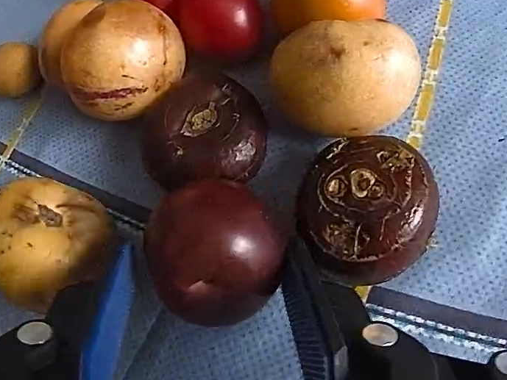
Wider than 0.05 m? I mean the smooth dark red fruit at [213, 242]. No
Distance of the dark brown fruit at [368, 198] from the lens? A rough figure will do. About 11 cm
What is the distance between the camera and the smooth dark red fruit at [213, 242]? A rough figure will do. About 11 cm
